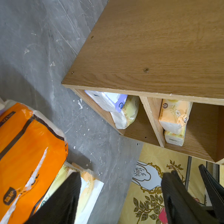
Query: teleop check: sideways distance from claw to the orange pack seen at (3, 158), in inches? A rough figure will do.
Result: 4in left.
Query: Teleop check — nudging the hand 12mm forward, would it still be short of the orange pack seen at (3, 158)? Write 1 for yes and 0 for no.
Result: 1
